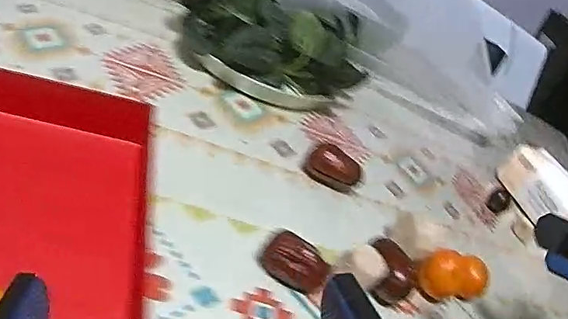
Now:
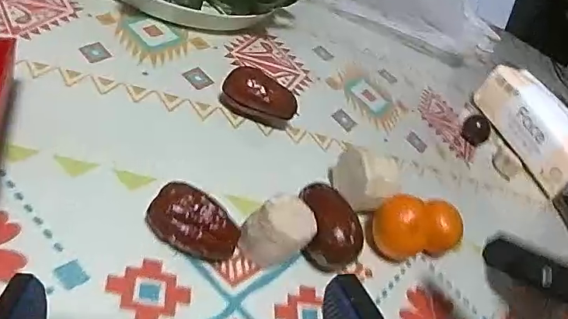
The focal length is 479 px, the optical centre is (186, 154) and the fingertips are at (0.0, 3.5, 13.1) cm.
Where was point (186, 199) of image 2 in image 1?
[293, 243]
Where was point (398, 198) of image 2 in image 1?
[442, 251]
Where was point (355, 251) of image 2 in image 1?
[407, 291]
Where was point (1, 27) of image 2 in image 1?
[123, 90]
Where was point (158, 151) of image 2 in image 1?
[259, 206]
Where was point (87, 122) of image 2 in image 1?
[203, 178]
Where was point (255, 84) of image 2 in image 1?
[332, 157]
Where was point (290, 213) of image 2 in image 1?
[369, 257]
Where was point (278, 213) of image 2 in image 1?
[360, 257]
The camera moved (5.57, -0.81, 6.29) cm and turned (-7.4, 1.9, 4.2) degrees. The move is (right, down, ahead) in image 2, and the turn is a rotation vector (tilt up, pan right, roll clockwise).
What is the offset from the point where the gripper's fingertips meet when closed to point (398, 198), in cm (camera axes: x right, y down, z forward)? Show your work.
In image 1: (442, 251)
Lens distortion: too large to triangulate
Estimated depth ≈ 24.8 cm
Right of the camera ≈ 11.8 cm
Down from the camera ≈ 2.4 cm
Offset = (right, down, depth) − fingertips = (11.8, 2.4, 24.8) − (0.0, 3.5, 13.1) = (11.8, -1.1, 11.7) cm
Is that point where the fingertips would close? no
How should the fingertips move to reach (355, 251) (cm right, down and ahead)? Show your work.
In image 1: (407, 291)
Lens distortion: too large to triangulate
Estimated depth ≈ 22.3 cm
Right of the camera ≈ 8.4 cm
Down from the camera ≈ 4.8 cm
Offset = (right, down, depth) − fingertips = (8.4, 4.8, 22.3) − (0.0, 3.5, 13.1) = (8.4, 1.3, 9.2) cm
Is that point where the fingertips would close? no
